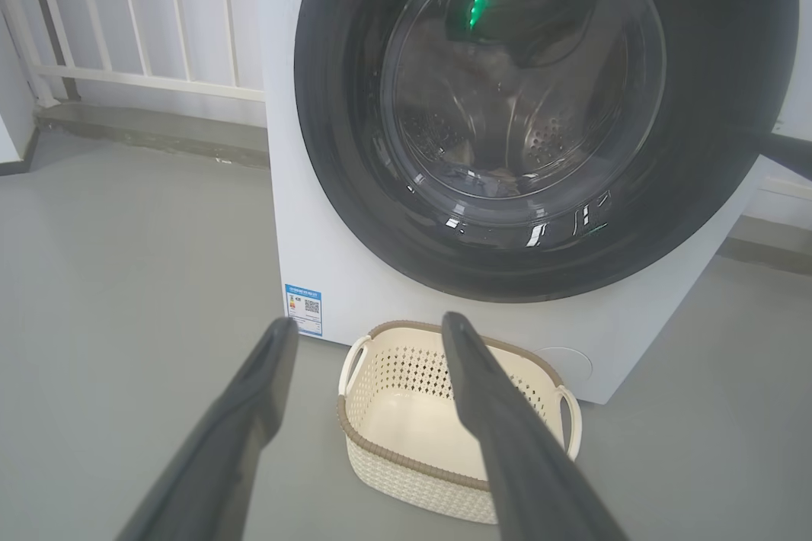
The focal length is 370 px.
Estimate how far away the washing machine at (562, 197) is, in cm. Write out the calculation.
Actual span ≈ 60.3 cm
Edges: (273, 197), (749, 197)
Span in pixels = 749 - 273 = 476 px
Depth = focal length * actual span / span in pixels = 370 * 60.3 / 476 = 46.9 cm
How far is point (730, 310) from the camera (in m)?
0.95
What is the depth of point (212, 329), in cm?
74.2
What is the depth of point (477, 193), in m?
0.51
